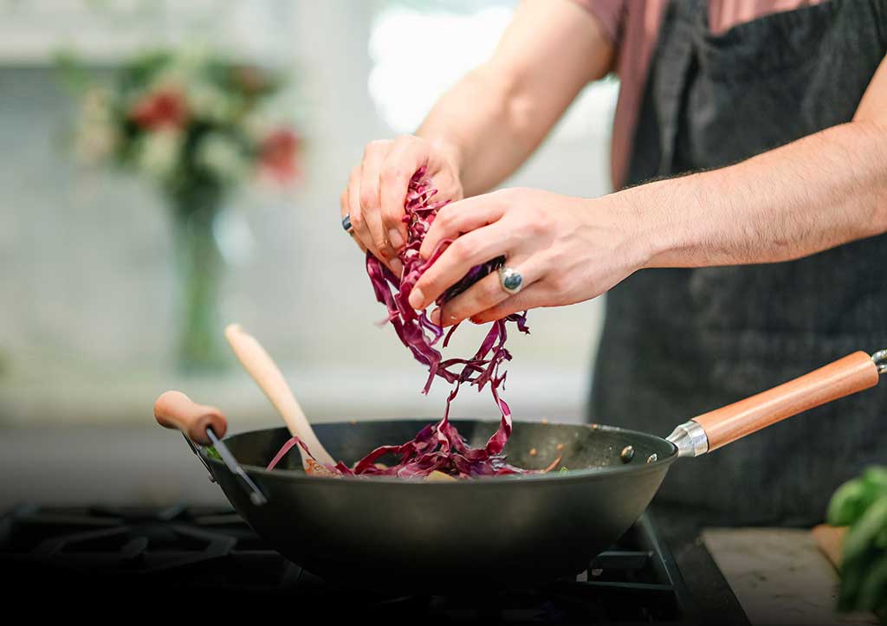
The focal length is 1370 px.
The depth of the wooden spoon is 1.1 m.
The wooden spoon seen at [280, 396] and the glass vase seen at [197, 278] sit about 1.0 m from each other.
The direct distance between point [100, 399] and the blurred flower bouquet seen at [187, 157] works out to 0.4 m.
